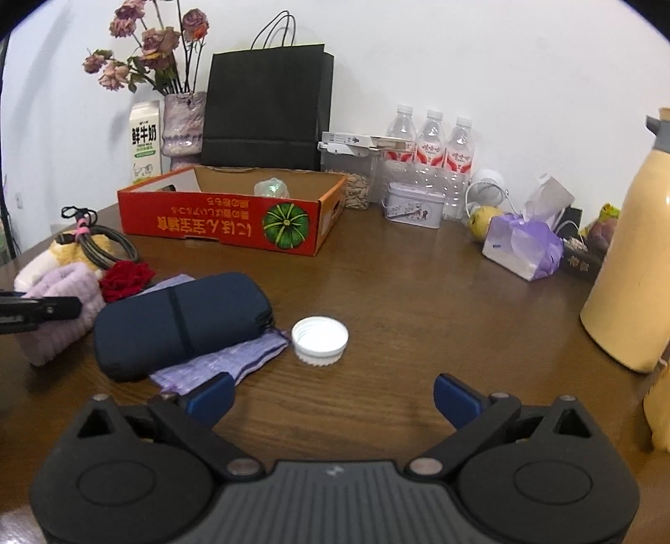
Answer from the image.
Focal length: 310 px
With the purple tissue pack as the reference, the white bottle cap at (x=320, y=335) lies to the left in the picture.
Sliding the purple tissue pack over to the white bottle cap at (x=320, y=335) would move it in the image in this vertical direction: down.
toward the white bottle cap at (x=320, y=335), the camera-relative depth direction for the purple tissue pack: closer
